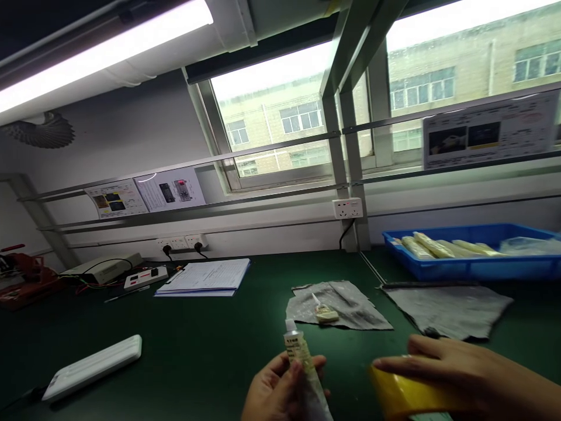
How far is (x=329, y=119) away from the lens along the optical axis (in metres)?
0.590

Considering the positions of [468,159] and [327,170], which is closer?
[468,159]

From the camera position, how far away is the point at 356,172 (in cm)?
65.0

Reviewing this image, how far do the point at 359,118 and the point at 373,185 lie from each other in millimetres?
361

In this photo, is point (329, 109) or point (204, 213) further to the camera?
point (204, 213)

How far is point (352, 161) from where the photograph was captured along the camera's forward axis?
25.09 inches

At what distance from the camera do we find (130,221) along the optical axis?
0.851m

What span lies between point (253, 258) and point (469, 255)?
0.740 meters

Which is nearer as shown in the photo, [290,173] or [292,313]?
[292,313]

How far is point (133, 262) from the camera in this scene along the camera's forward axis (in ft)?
2.931

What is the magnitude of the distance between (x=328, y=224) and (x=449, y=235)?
0.390m

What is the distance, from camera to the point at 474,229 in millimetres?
687

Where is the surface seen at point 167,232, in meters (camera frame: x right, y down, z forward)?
(-0.583, 0.149, 0.882)

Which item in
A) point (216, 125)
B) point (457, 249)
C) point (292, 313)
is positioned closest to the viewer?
point (292, 313)

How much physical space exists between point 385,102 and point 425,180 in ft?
1.302

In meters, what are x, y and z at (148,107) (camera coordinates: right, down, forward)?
(-0.529, -0.545, 0.689)

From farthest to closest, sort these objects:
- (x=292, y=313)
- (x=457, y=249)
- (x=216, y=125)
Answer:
(x=216, y=125), (x=457, y=249), (x=292, y=313)

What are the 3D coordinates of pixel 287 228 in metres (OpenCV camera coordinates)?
(0.029, 0.113, 0.848)

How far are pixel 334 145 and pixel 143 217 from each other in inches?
36.04

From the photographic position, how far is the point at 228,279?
64.0 cm

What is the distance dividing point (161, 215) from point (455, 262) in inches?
40.73

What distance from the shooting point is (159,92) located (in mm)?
660

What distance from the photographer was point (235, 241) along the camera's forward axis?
87.3cm
